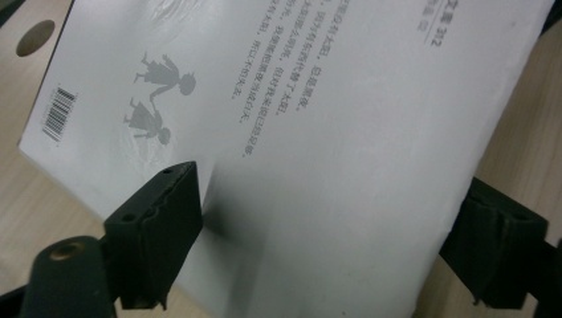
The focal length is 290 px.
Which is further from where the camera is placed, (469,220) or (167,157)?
(167,157)

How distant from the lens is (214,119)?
0.358ft

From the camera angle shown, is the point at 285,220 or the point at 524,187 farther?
the point at 524,187

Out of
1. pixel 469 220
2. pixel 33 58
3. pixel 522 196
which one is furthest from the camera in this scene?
pixel 33 58

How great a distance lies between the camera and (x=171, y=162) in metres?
0.103

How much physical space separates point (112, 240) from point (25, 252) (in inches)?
7.07

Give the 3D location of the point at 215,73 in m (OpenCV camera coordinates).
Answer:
(-0.026, -0.033, 0.111)

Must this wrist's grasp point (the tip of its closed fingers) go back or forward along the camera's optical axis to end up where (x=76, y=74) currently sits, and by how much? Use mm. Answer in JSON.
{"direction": "forward", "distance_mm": 20}

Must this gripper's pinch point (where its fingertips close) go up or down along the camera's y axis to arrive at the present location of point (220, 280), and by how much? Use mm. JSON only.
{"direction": "down", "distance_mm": 38}

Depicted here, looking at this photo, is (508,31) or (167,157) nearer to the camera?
(508,31)

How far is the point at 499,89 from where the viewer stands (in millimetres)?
72

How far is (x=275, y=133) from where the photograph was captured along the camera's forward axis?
9.9 cm

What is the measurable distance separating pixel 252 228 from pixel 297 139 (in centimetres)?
3.5

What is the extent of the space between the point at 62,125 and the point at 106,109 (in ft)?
0.113

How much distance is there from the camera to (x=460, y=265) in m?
0.071

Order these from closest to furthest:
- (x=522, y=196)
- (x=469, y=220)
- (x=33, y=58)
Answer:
(x=469, y=220) → (x=522, y=196) → (x=33, y=58)

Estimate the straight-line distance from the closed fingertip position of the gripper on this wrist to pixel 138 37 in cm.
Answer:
8.8

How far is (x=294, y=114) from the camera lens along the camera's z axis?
0.096 meters

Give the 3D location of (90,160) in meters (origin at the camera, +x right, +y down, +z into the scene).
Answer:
(-0.087, 0.001, 0.131)

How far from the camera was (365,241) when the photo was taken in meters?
0.073

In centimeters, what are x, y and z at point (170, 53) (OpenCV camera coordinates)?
(-4.1, -3.9, 10.7)

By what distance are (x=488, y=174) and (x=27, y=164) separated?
0.300 metres

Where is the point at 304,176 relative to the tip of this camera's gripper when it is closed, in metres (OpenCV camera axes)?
(-0.002, -0.002, -0.021)

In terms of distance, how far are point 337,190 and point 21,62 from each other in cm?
35.7

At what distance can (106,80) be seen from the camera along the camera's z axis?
0.123 metres

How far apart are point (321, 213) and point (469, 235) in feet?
0.126

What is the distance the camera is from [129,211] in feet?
0.211
